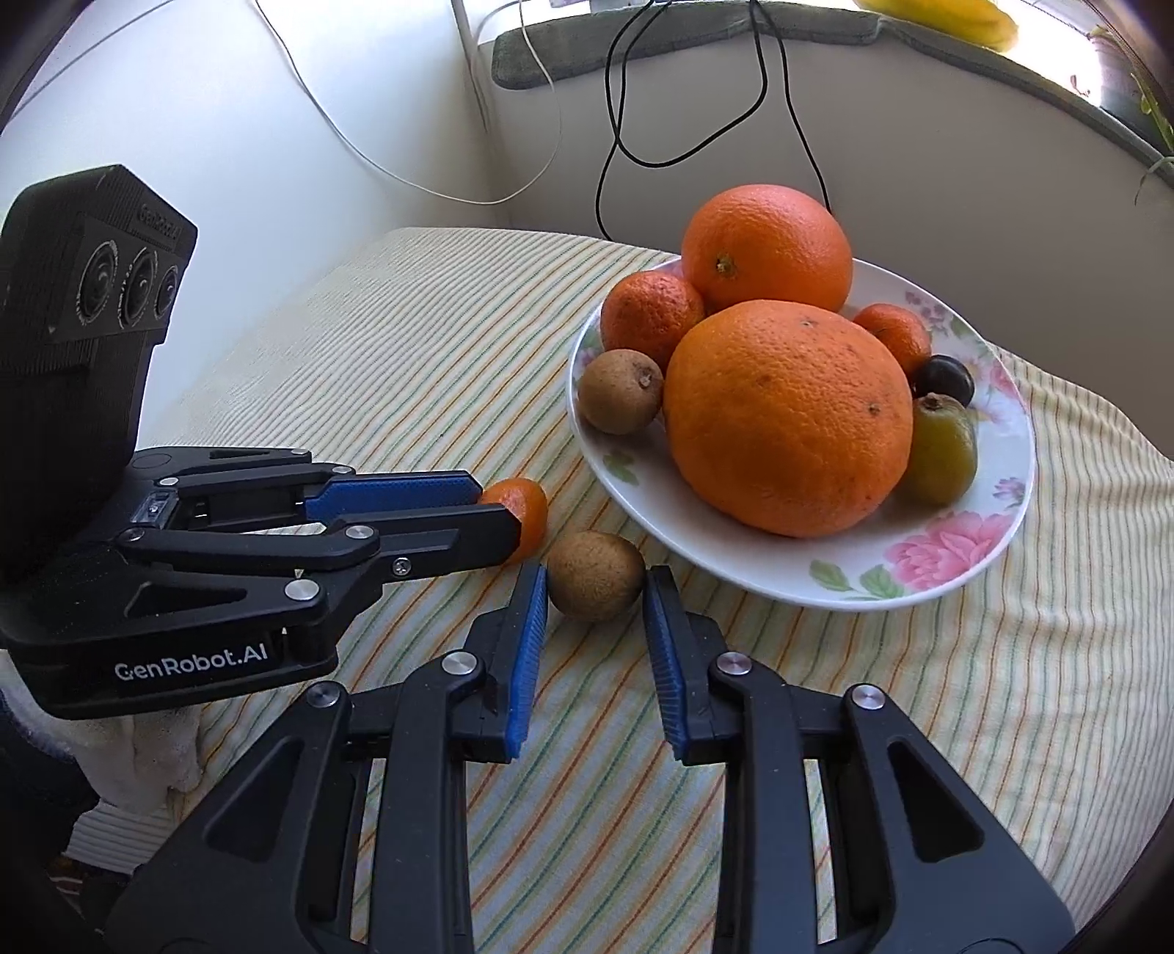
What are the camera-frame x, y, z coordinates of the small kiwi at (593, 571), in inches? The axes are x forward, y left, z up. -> (4.3, 0.0, -1.0)
